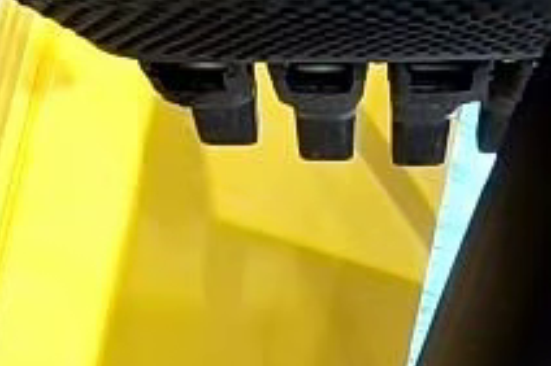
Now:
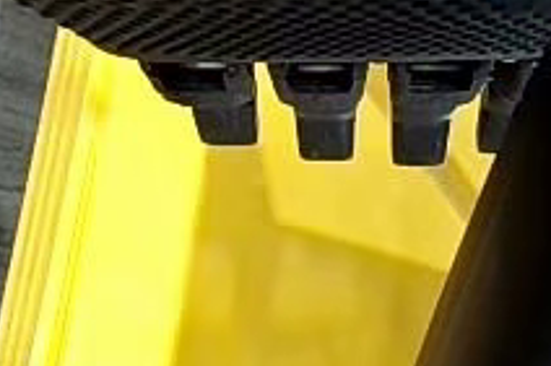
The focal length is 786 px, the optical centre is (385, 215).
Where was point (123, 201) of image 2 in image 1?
[55, 190]
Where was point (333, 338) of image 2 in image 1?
[269, 335]
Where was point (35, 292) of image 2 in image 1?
out of view
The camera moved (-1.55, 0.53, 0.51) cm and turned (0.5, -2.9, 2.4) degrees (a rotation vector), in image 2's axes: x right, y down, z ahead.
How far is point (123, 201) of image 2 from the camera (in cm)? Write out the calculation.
Same point in image 1: (55, 190)
Lens distortion: small
Without the rotation = (55, 190) rotated by (-0.5, 2.9, -2.4) degrees = (100, 210)
Shift in x = 100 - 123 = -23 px
Pixels from centre = 100 - 385 = -285 px
Depth = (focal length * move right - pixels from centre * move ahead) / shift = (786 * (-1.55) - (-285) * 0.51) / (-23) = (-1218.3 - (-145.35)) / (-23) = -1072.95 / (-23) = 46.6 cm
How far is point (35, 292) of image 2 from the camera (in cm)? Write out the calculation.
Same point in image 1: out of view, so can't triangulate
Depth by eye: about 44.6 cm
